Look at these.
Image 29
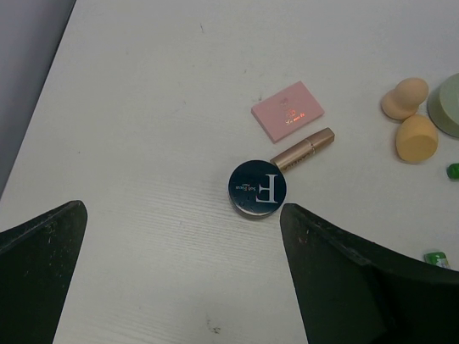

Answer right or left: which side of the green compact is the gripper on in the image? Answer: left
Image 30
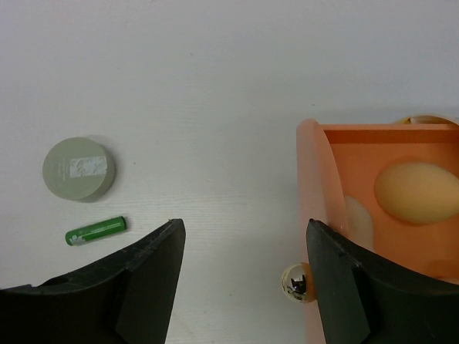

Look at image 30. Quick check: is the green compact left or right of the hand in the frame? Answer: left
